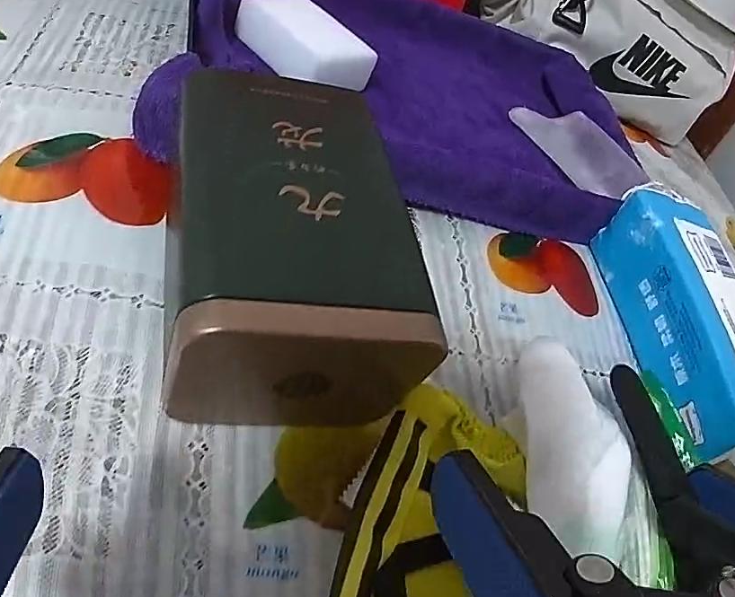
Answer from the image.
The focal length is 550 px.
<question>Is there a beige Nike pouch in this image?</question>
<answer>yes</answer>
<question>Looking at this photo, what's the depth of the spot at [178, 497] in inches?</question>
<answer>6.4 inches</answer>
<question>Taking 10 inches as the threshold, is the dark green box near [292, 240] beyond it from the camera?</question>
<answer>no</answer>
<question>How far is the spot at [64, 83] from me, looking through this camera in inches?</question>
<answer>9.7 inches</answer>
